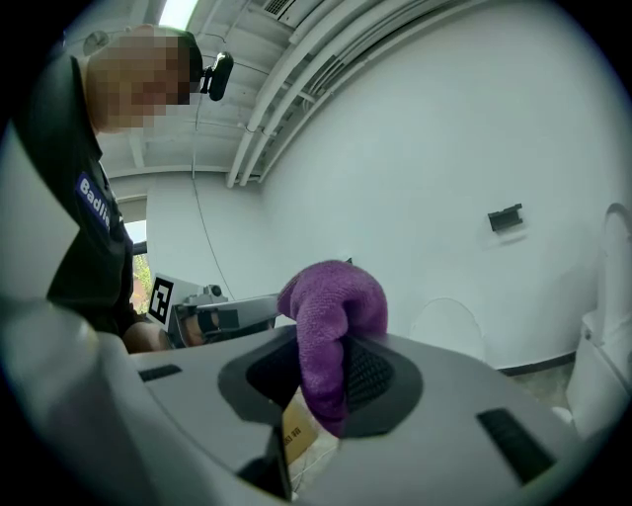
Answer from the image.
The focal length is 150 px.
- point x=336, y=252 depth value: 1.29 m
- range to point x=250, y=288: 1.68 m
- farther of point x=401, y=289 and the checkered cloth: checkered cloth not visible
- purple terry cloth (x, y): x=331, y=306
